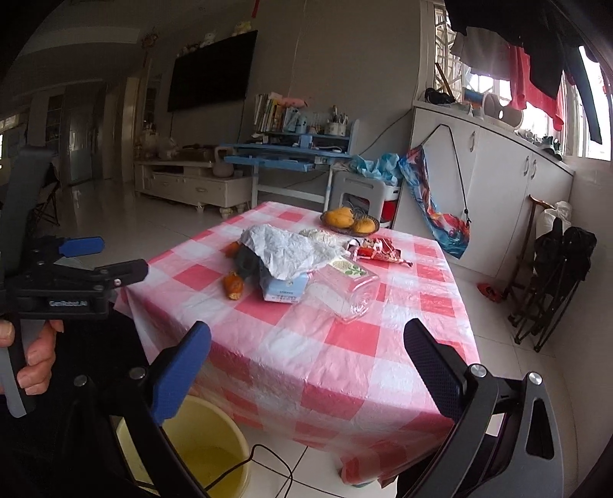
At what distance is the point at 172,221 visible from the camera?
1592mm

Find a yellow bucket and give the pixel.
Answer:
[199,448]

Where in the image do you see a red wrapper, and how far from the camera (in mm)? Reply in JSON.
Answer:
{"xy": [377, 251], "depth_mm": 399}

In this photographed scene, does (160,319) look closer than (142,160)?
Yes

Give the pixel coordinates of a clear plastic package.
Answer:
[345,293]

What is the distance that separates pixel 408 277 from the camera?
1.246 feet

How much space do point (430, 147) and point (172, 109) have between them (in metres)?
2.513

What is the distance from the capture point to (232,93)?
5.188 feet

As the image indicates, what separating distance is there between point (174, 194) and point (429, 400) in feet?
7.397

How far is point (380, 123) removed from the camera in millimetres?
1332

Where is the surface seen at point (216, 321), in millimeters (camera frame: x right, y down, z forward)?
(-99, 70, 239)

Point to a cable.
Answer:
(281, 455)

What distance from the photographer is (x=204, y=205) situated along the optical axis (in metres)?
1.836

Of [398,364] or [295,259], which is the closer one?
[398,364]

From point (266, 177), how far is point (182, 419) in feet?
5.595

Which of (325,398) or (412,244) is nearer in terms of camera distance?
(325,398)

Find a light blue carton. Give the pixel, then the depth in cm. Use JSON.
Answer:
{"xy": [286, 289], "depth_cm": 26.7}

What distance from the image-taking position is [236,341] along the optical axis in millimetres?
220

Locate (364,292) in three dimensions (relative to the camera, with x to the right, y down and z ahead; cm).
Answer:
(6.6, 4.1, 26.3)

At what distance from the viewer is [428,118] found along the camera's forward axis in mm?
1020

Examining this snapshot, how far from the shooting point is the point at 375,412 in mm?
177

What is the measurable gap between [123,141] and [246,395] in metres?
4.114
